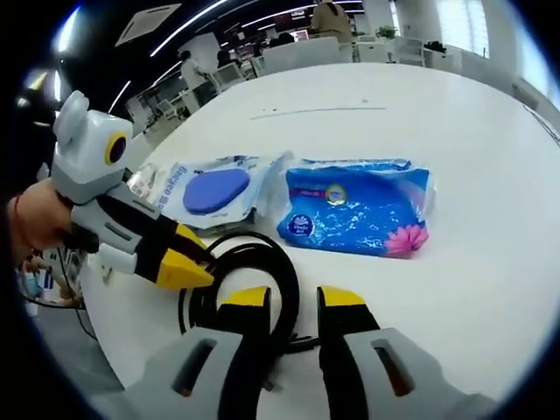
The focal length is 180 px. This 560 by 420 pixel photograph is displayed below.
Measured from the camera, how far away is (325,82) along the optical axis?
17.88 inches

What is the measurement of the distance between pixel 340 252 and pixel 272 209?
77 millimetres

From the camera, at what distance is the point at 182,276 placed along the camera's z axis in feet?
0.37

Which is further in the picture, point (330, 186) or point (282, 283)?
point (330, 186)

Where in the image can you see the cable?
(271, 248)

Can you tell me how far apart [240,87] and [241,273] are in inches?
36.58

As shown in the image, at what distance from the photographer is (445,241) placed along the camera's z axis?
115 mm

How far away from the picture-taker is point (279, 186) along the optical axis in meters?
0.18

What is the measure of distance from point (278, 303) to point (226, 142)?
31.4 cm

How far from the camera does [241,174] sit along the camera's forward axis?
0.23 m

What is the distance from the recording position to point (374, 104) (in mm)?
294

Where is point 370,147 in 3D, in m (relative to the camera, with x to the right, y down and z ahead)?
(0.105, -0.073, 0.215)

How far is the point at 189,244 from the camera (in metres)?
0.15

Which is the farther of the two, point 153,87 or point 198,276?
point 153,87

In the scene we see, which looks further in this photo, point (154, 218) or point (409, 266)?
point (154, 218)

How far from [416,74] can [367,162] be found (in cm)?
59.9

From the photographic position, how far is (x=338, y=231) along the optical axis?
5.92 inches

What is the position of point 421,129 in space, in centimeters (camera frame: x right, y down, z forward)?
(20.3, -11.5, 21.4)
